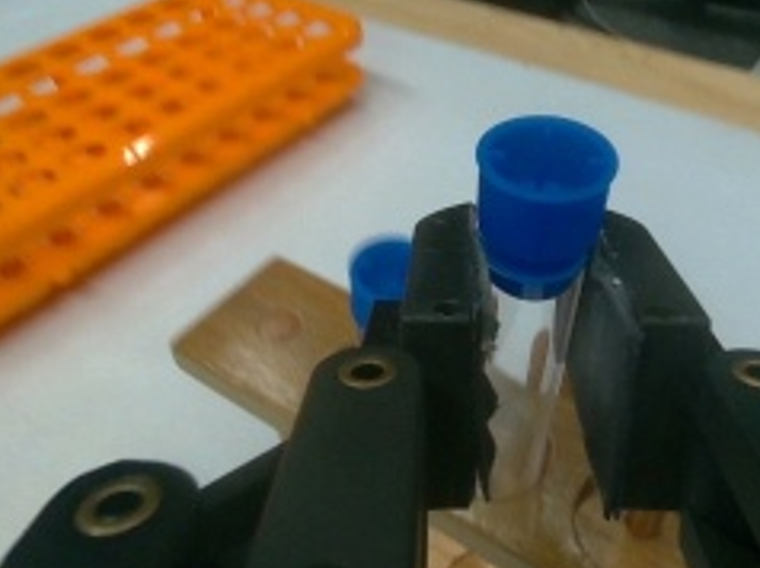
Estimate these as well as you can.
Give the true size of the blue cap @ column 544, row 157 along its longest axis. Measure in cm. I make the blue cap @ column 544, row 157 about 1.9 centimetres.
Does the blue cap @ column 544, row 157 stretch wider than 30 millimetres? nope
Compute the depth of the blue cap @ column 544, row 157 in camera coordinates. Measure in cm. Estimated at 7.1 centimetres.
